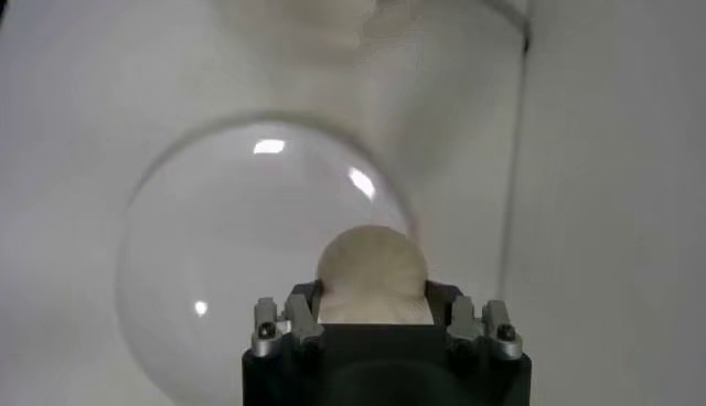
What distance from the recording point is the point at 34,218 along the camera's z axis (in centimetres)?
37.2

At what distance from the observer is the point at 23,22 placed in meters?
0.383

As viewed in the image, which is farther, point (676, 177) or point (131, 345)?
point (131, 345)

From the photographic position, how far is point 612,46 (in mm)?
364

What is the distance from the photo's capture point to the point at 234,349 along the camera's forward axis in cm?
40.6

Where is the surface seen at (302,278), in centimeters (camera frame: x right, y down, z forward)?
(-6.4, 8.7, 42.8)

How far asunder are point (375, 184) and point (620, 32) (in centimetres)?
29.8

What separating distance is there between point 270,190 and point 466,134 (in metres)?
0.271

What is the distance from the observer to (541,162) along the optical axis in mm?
442

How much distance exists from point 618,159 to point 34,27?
612 mm

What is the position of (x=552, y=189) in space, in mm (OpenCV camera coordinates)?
(227, -18, 419)

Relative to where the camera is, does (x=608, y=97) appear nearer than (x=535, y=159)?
Yes

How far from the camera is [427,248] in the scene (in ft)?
1.533

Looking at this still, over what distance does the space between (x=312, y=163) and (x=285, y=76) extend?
4.52 inches

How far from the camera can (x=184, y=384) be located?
391mm

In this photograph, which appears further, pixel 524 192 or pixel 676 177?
pixel 524 192

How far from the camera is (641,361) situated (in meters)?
0.290
